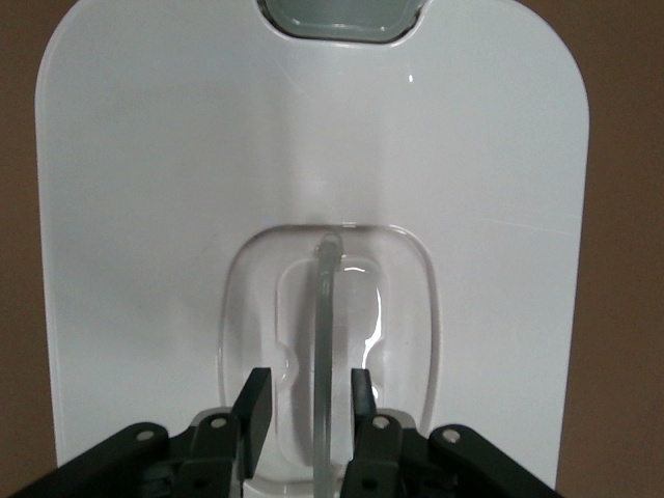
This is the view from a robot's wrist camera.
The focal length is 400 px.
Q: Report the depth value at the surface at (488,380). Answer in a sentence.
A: Measured from the camera, the surface at (488,380) is 190 millimetres away.
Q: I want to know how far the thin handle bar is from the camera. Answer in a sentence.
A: Looking through the camera, the thin handle bar is about 174 millimetres away.
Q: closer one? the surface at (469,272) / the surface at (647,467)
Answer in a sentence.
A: Comparing the surface at (469,272) with the surface at (647,467), the nearer to the camera is the surface at (469,272).
